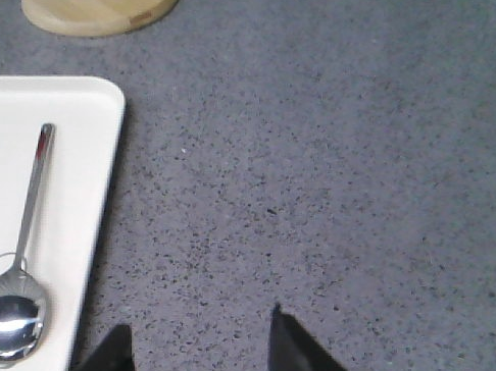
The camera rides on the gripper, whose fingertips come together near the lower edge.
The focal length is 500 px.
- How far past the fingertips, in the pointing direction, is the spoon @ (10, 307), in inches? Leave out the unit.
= 5.1
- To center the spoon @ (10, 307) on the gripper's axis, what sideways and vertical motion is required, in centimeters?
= 9.8 left, 6.4 down
